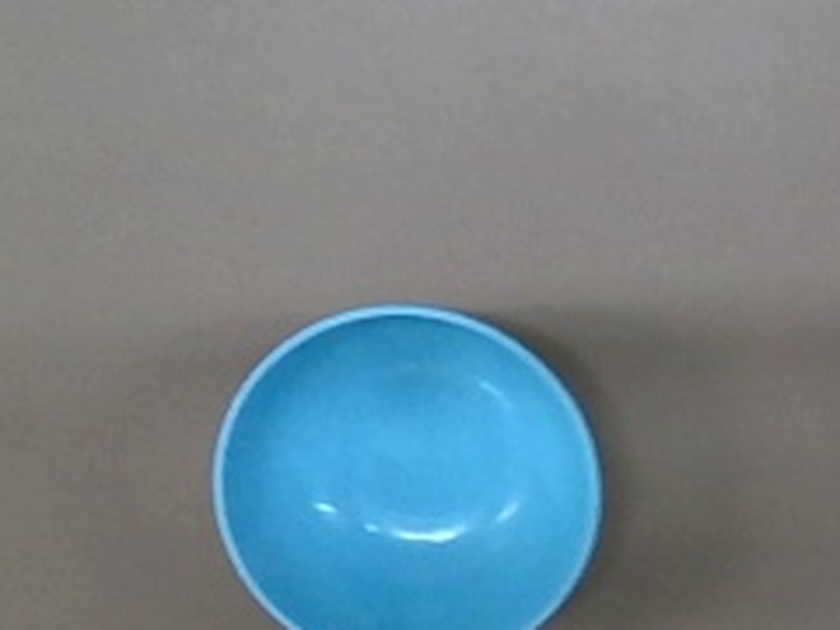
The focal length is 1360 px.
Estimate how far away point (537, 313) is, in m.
0.511
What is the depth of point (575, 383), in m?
0.519
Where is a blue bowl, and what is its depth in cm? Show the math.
Pixel: (407, 460)
Opposite edges: (273, 353), (540, 620)
Size in pixels = √((540 − 273)² + (620 − 353)²) = 378 px
Actual size ≈ 13.6 cm
Depth = focal length × actual size / size in pixels = 1360 × 13.6 / 378 = 48.9 cm
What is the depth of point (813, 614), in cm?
54.7
